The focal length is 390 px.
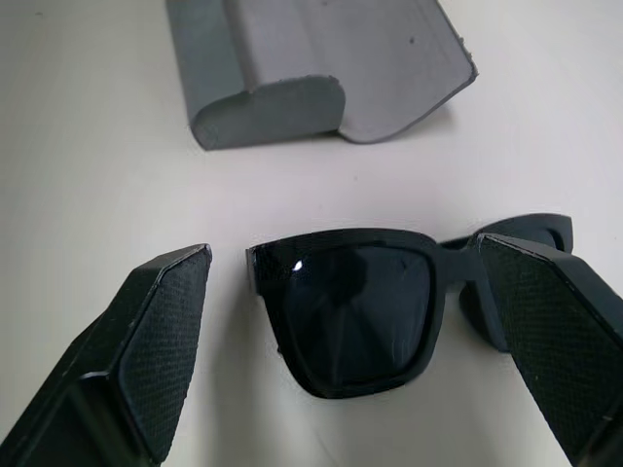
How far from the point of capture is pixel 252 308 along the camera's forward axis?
11.9 centimetres

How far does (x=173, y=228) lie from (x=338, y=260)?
0.052 m

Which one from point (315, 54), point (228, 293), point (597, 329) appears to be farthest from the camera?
point (315, 54)

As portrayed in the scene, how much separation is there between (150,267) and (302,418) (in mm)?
66

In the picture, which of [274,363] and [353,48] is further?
[353,48]

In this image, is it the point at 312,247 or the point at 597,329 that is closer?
the point at 597,329

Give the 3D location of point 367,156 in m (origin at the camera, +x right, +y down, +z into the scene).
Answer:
(0.025, -0.031, 0.157)

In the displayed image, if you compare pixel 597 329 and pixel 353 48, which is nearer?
pixel 597 329

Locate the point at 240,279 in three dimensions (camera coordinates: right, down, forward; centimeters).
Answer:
(-2.0, 1.5, 12.1)

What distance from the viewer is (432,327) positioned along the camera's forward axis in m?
0.122

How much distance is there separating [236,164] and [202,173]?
13mm

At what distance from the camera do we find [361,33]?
0.176 m

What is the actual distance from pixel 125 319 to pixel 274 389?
0.204 ft

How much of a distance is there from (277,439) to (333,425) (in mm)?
17

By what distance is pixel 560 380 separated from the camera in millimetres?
70

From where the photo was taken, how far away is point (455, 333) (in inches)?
5.25

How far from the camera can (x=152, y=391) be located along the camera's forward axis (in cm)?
6.5

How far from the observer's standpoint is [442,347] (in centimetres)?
13.0

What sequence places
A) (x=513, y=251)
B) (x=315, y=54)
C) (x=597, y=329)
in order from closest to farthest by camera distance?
1. (x=597, y=329)
2. (x=513, y=251)
3. (x=315, y=54)

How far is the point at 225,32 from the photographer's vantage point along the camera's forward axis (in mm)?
142

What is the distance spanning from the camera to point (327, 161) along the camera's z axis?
0.151 metres

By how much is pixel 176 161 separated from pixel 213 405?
7.8cm

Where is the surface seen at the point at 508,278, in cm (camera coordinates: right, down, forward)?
(4.6, 1.1, 8.8)
